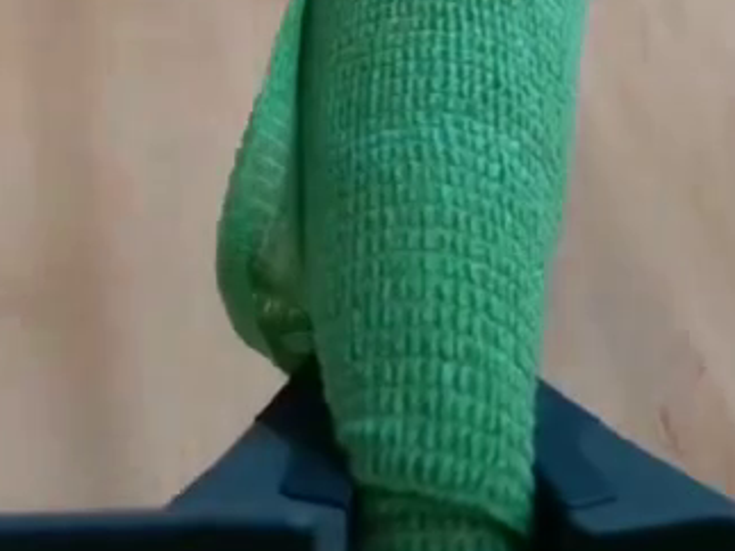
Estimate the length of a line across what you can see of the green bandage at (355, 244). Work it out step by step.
True span ~ 4.0 cm
Endpoints: (218, 230), (546, 265)
Span in the image = sqrt((546 - 218)**2 + (265 - 230)**2) = 330 px
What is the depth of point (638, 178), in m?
0.17
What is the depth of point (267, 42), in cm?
21.8
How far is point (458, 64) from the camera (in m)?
0.08
